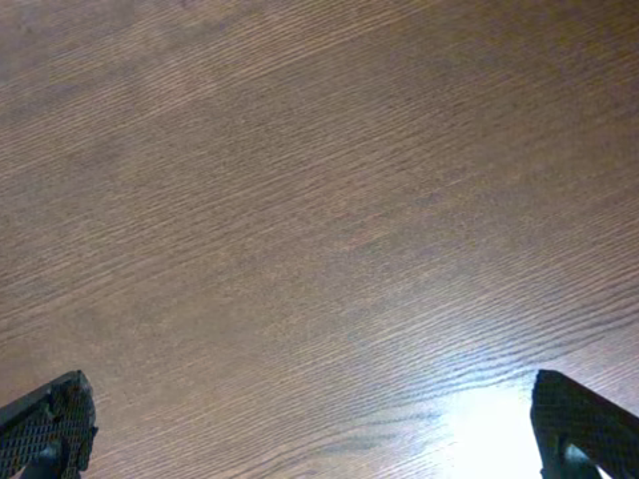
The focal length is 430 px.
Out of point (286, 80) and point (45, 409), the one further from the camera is point (286, 80).
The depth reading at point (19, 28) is 297mm.
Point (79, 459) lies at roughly 88mm from the camera.
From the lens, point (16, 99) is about 294mm away.
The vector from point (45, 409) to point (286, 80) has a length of 279mm.
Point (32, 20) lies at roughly 298mm from the camera.
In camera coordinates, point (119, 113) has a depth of 300mm.
